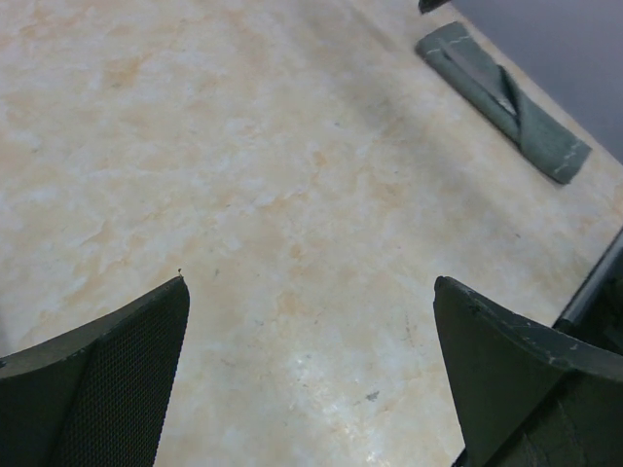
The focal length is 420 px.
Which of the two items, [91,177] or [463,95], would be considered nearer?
[91,177]

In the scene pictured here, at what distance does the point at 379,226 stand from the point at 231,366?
194 mm

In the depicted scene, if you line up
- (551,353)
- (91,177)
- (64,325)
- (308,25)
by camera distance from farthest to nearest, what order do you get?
(308,25)
(91,177)
(64,325)
(551,353)

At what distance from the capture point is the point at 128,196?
34.4 centimetres

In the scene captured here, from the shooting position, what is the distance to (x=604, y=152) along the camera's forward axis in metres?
0.614

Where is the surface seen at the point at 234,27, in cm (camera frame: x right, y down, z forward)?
(-9.0, -23.9, 48.5)

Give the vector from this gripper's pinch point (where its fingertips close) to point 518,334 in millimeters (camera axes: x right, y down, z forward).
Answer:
(46, 3, -56)

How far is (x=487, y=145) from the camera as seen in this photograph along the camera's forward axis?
0.530 metres

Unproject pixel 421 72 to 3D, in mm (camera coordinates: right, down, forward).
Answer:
(148, -216, 561)

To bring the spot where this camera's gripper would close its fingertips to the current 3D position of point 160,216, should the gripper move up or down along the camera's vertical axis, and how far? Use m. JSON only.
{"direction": "up", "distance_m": 0.033}

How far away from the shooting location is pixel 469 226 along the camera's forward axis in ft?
1.481

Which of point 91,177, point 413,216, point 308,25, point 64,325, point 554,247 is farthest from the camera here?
point 308,25

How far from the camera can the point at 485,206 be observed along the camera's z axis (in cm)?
47.4

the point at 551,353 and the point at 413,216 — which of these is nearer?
the point at 551,353

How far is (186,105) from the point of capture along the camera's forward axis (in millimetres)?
408

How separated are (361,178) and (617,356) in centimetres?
36.4

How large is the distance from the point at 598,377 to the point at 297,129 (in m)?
0.401

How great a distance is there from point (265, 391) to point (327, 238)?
14.5cm

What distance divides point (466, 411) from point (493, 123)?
1.712 feet

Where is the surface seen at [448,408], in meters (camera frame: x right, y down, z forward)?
(0.112, 0.144, 0.344)

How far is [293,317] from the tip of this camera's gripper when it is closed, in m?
0.197

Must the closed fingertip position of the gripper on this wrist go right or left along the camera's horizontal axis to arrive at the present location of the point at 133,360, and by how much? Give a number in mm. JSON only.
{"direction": "left", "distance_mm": 43}

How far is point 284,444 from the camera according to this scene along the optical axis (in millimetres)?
293

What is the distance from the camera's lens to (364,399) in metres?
0.326

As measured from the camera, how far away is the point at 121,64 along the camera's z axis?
0.407 meters

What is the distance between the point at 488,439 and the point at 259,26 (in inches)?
20.00

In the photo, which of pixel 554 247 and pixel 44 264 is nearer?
pixel 44 264
